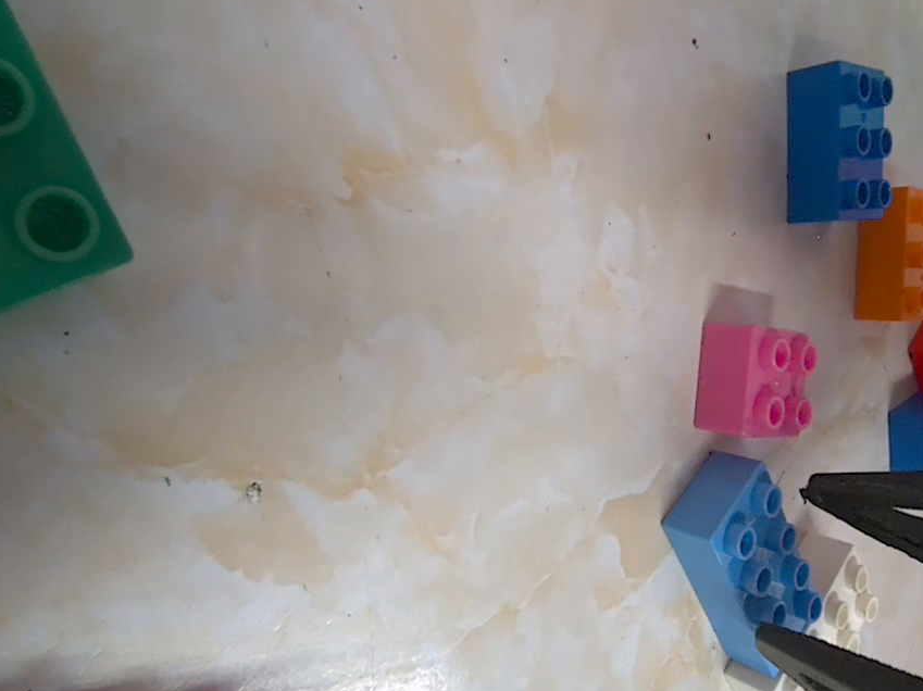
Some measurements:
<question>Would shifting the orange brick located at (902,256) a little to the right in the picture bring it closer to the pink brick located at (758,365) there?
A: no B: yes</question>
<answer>A</answer>
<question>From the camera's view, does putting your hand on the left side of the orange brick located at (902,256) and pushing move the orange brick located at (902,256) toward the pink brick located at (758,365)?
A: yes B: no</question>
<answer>B</answer>
